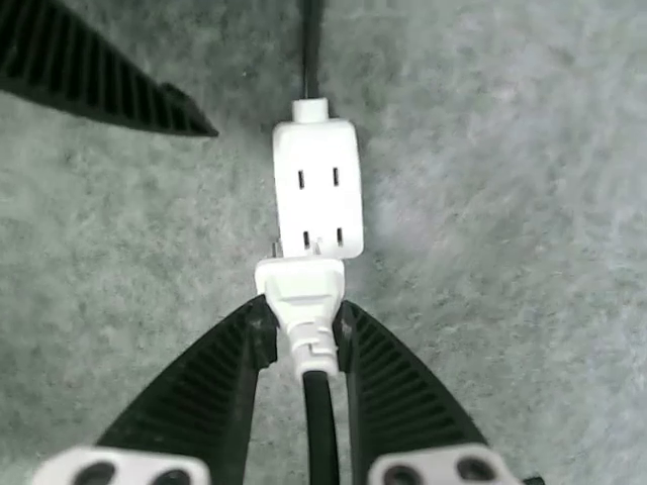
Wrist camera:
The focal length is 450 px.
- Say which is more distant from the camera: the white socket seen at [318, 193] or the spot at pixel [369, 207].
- the spot at pixel [369, 207]
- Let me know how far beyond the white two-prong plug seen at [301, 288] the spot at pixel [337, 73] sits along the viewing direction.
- about 29 millimetres
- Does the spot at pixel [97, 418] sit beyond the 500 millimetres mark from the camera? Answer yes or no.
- no
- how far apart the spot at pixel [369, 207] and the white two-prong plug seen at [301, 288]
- about 62 millimetres
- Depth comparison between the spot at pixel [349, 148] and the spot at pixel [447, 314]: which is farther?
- the spot at pixel [447, 314]
